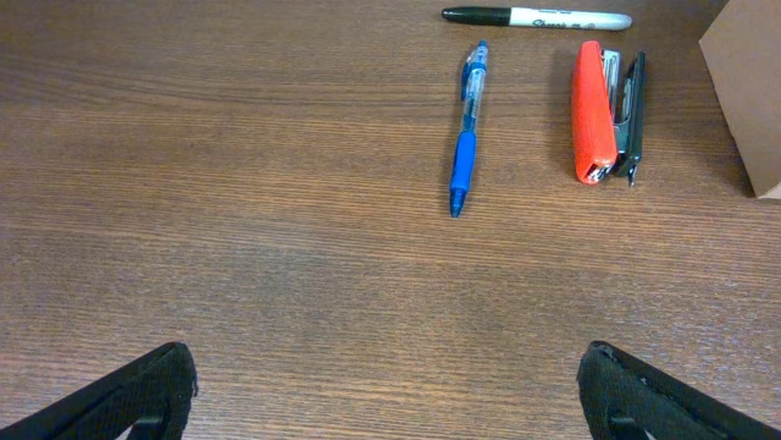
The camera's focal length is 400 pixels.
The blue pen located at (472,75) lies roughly 22 cm from the fingertips.
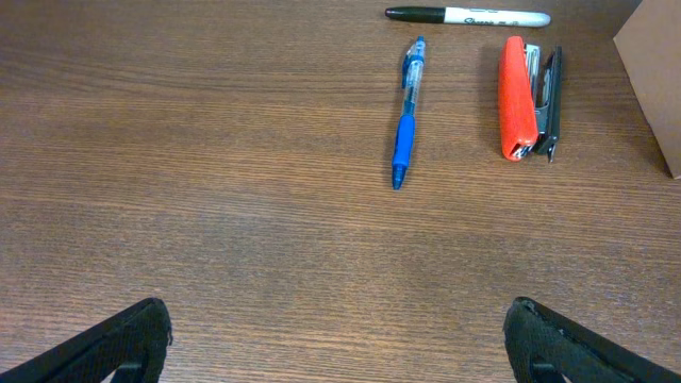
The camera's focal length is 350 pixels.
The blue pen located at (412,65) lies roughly 22 cm from the fingertips.
